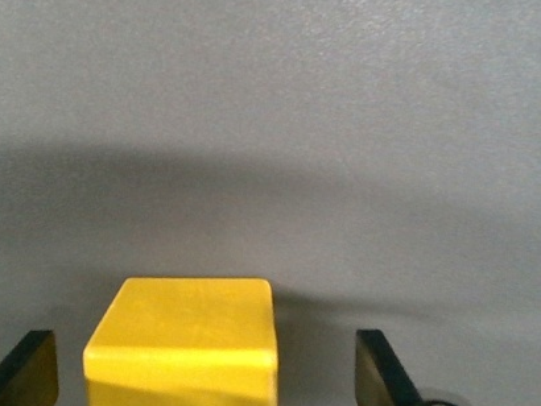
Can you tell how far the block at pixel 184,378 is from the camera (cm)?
12.6
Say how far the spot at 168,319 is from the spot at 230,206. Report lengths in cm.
4.4
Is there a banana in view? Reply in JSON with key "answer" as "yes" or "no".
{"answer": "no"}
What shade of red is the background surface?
The background surface is grey, not red.
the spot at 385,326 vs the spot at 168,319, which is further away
spot at 385,326
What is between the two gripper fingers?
A yellow block is between the two gripper fingers.
